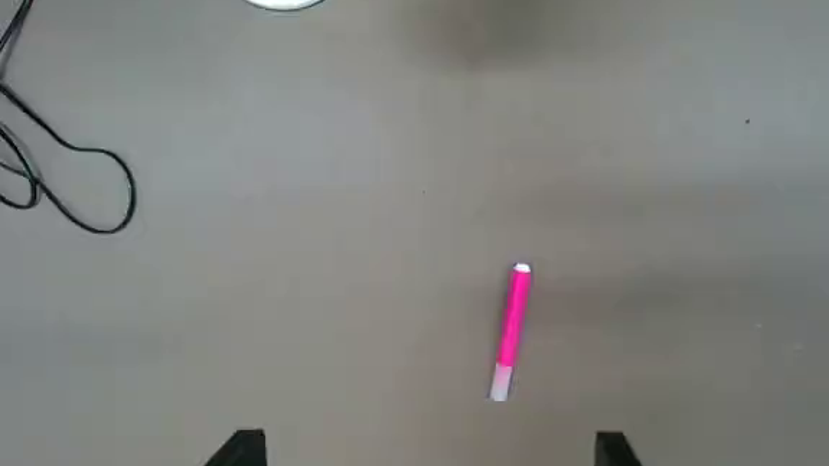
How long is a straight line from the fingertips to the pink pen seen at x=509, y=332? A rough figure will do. The gap is 15 inches.
